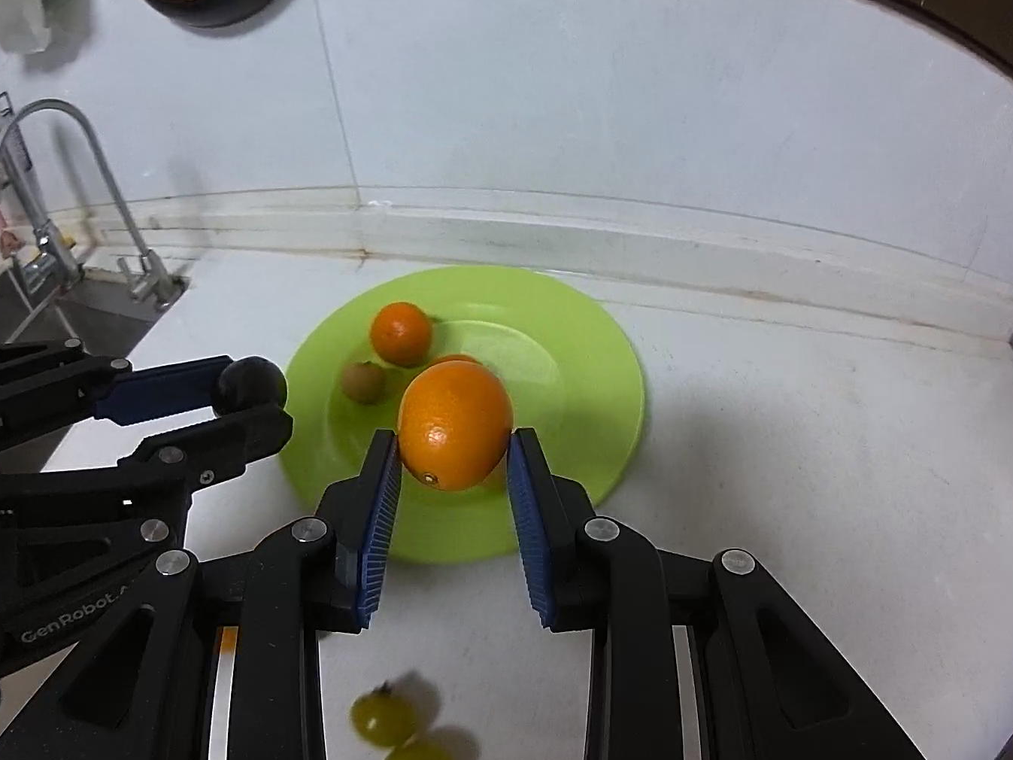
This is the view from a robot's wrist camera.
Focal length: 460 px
the large orange near (456, 412) span across - 1.1 inches
larger camera distance the green plate or the large orange near (456, 412) - The green plate
distance from the green plate near (569, 372) to the large orange near (456, 412) - 7.1 inches
